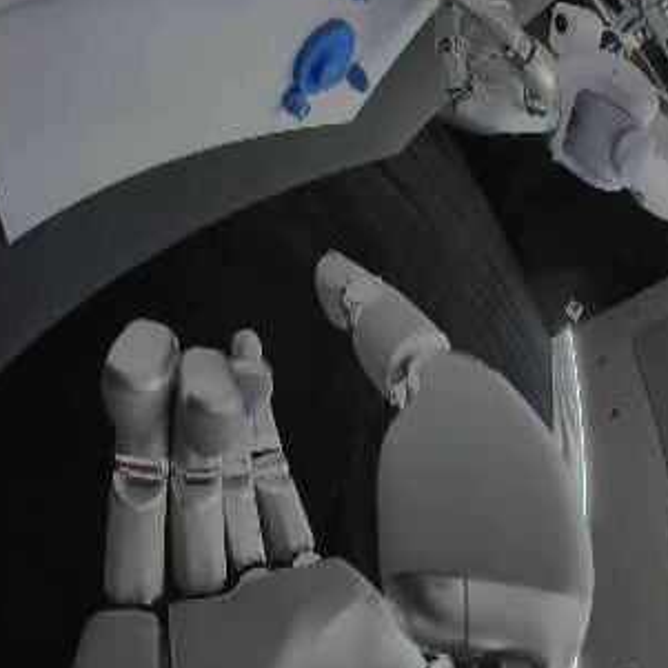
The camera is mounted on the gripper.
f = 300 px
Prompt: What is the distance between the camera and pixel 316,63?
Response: 21.1 cm

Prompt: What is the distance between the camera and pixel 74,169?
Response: 12.6 cm

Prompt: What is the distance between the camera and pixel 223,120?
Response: 20.8 cm

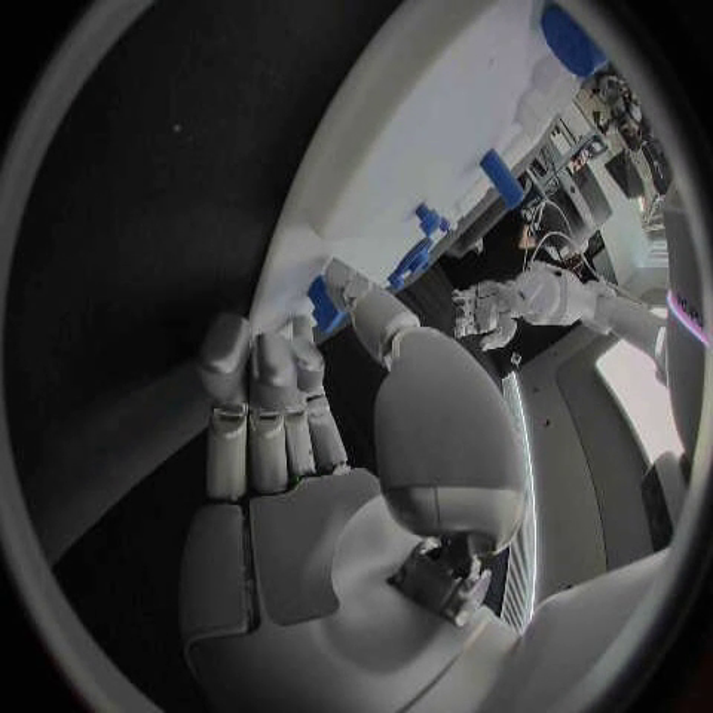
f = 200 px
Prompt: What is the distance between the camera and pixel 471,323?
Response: 42.3 cm

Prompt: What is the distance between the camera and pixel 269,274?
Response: 9.0 cm

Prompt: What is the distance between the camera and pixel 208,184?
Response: 4.1 cm

